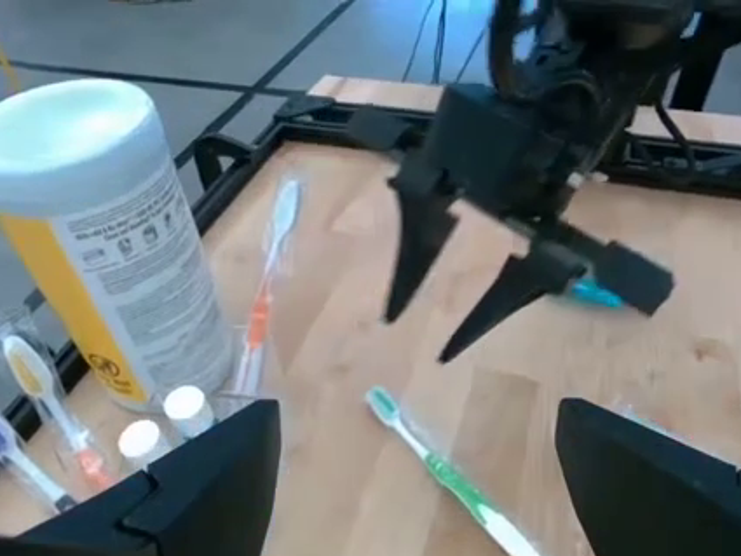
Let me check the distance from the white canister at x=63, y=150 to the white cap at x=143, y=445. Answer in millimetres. 157 millimetres
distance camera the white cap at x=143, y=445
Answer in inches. 11.7 inches
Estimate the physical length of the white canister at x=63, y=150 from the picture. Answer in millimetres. 211 millimetres
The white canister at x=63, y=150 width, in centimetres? 9.7 centimetres
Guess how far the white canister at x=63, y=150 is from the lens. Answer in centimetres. 28.4 centimetres
